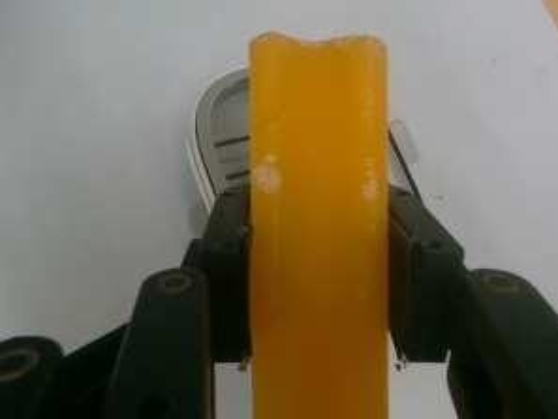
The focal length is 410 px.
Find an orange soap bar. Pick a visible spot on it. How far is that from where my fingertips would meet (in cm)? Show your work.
Where the fingertips would meet: at (309, 217), depth ≈ 11.2 cm
Orange soap bar: at (318, 81), depth ≈ 8.3 cm
Forward = object depth − fingertip depth = 8.3 − 11.2 = -2.9 cm
Right of the fingertips ≈ 0.0 cm
Down from the fingertips ≈ -2.9 cm
Distance = √(forward² + right² + down²) = √((-2.9)² + 0.0² + (-2.9)²) = 4.1 cm
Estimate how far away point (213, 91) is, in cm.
18.3
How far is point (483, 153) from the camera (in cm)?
24.5
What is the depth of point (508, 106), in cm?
25.2
